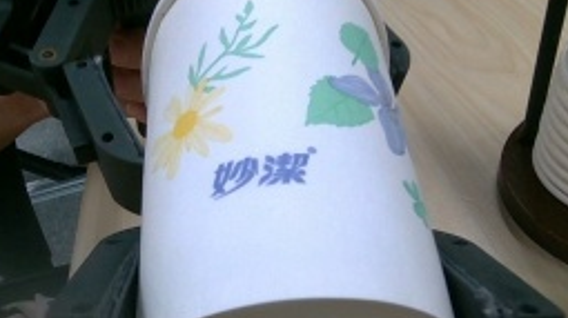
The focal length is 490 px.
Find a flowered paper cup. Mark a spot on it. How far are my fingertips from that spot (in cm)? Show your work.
Where the fingertips would meet: at (275, 261), depth: about 11.2 cm
Flowered paper cup: at (290, 210), depth: about 6.8 cm
Forward = object depth - fingertip depth = 6.8 - 11.2 = -4.4 cm
Right of the fingertips: about -0.1 cm
Down from the fingertips: about -1.0 cm
Straight-line distance = sqrt(forward^2 + right^2 + down^2) = sqrt((-4.4)^2 + (-0.1)^2 + (-1.0)^2) = 4.5 cm
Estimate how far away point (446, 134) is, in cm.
24.6
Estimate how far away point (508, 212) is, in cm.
20.5
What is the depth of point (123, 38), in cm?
18.3
